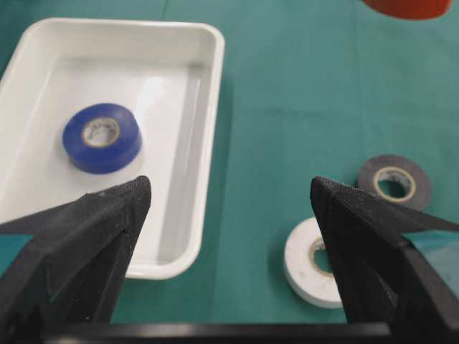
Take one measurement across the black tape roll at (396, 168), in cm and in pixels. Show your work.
Physical size ≈ 6.6 cm
Edge pixels: (363, 164), (431, 194)
Apparent size = √((431 - 363)² + (194 - 164)²) = 74 px
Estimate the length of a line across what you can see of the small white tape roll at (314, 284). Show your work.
Physical size ≈ 6.8 cm
Edge pixels: (295, 228), (319, 306)
Apparent size = √((319 - 295)² + (306 - 228)²) = 82 px
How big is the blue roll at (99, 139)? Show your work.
Physical size ≈ 7.3 cm
Edge pixels: (68, 154), (136, 123)
Apparent size = √((136 - 68)² + (154 - 123)²) = 75 px
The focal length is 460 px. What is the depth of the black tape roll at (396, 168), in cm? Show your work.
Depth = focal length · physical size / apparent size = 460 · 6.6 / 74 = 41.0 cm
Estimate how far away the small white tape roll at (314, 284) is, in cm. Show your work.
Depth = focal length · physical size / apparent size = 460 · 6.8 / 82 = 38.1 cm
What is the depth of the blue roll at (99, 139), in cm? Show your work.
Depth = focal length · physical size / apparent size = 460 · 7.3 / 75 = 44.8 cm
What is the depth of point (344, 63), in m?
0.533
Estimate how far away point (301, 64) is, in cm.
53.3
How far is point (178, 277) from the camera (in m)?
0.399
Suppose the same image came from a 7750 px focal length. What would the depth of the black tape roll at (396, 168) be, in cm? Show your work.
Depth = focal length · physical size / apparent size = 7750 · 6.6 / 74 = 691.2 cm
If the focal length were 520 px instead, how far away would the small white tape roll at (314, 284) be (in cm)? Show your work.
Depth = focal length · physical size / apparent size = 520 · 6.8 / 82 = 43.1 cm
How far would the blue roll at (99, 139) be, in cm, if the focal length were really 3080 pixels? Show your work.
Depth = focal length · physical size / apparent size = 3080 · 7.3 / 75 = 299.8 cm
